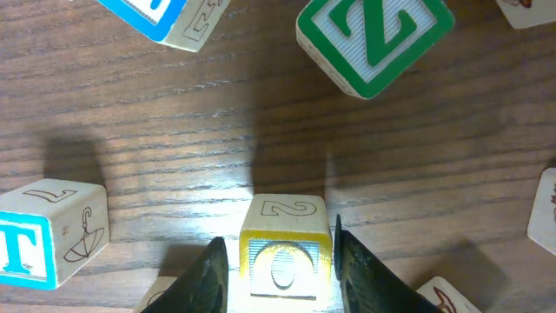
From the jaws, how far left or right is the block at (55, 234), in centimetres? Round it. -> It's 8 cm left.
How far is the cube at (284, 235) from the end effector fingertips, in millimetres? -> About 13 mm straight-line.
